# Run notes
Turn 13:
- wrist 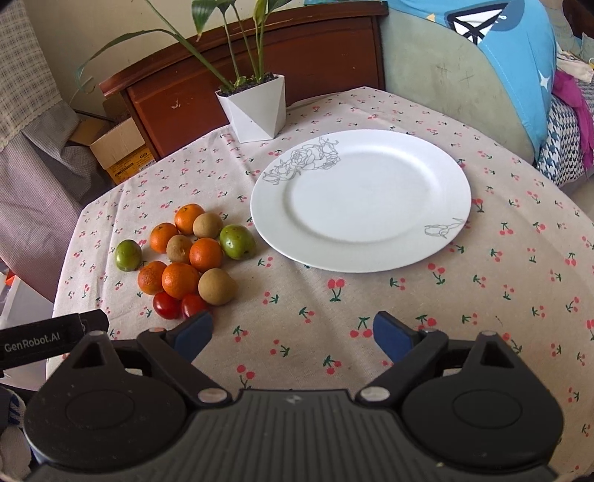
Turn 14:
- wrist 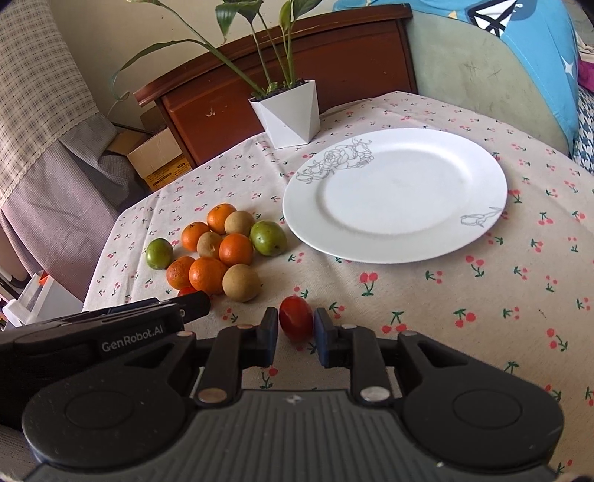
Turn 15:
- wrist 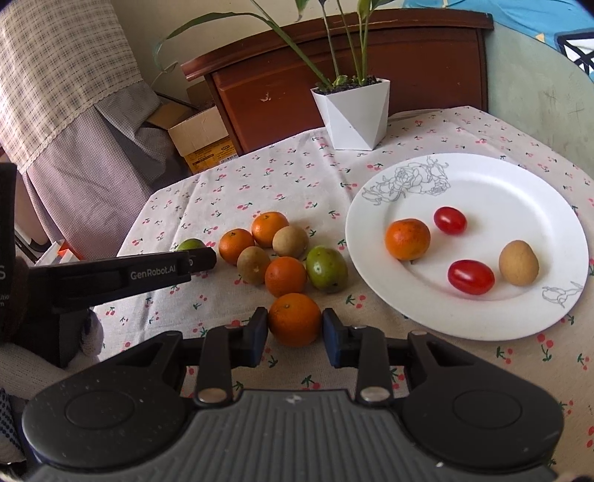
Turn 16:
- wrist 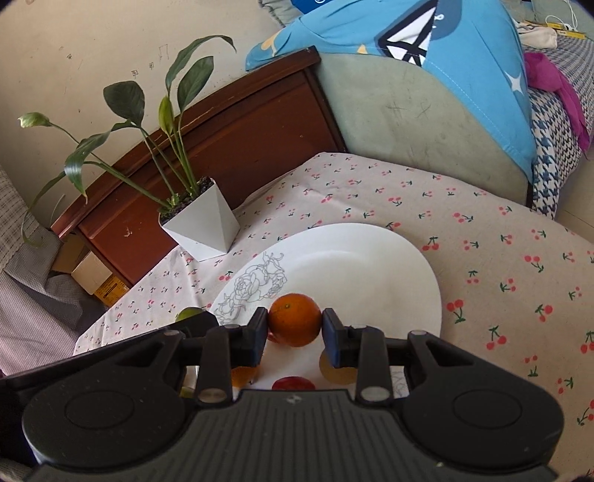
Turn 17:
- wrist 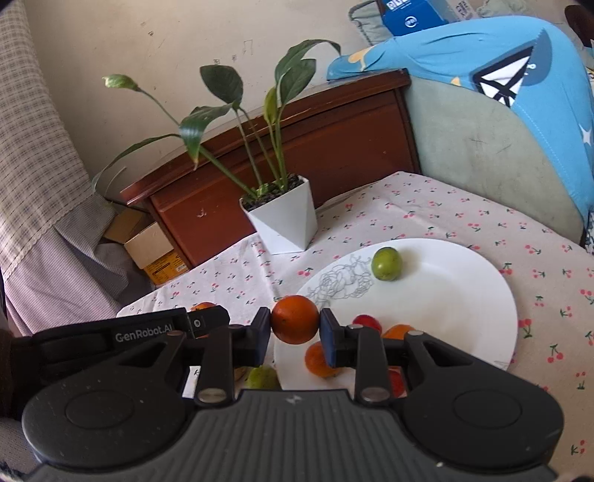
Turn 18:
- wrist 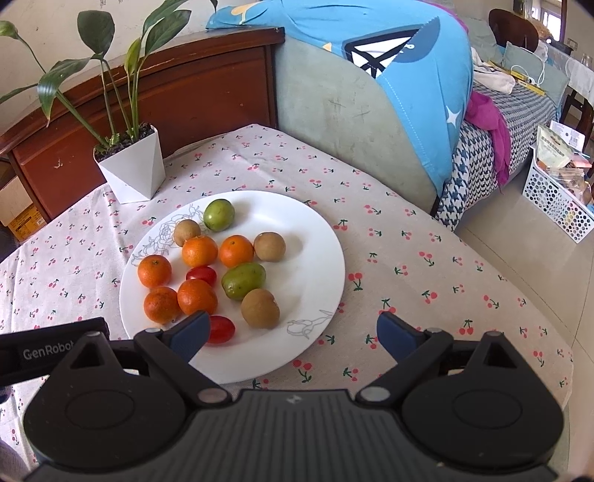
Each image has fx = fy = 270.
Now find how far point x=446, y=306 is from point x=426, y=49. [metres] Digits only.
0.255
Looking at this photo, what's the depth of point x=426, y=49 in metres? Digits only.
0.204
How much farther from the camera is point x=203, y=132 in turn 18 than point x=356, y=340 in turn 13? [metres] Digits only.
0.248
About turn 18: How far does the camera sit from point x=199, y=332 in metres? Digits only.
0.115
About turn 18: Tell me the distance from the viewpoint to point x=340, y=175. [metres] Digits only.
0.327
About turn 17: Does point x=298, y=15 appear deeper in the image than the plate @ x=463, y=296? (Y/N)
Y.
